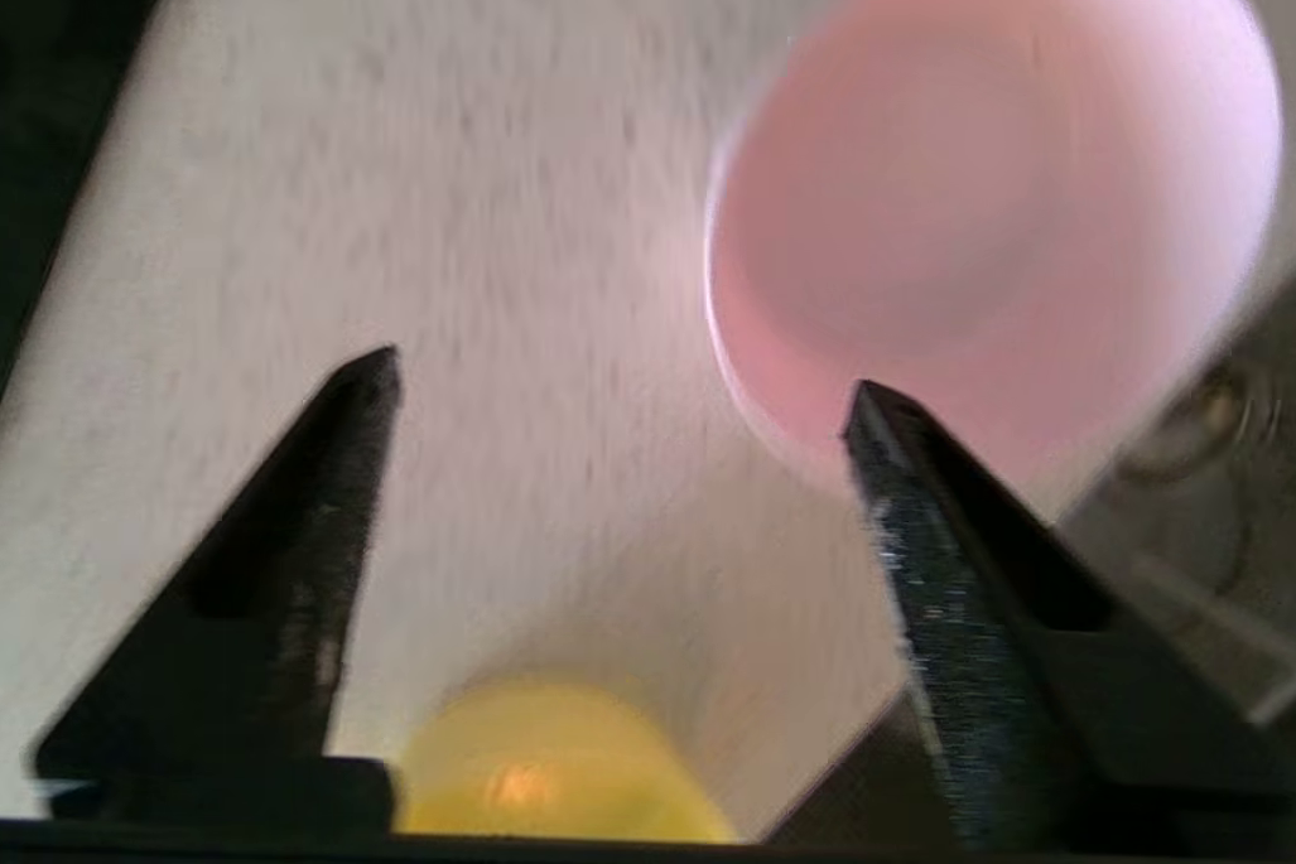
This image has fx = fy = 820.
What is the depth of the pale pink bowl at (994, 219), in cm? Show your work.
Physical size ~ 15.7 cm
Opposite edges: (709, 219), (1267, 219)
Apparent size = 1267 - 709 = 558 px
Distance = focal length * physical size / apparent size = 820 * 15.7 / 558 = 23.1 cm
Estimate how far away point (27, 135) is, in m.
0.186
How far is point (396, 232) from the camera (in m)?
0.206
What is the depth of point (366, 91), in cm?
19.2
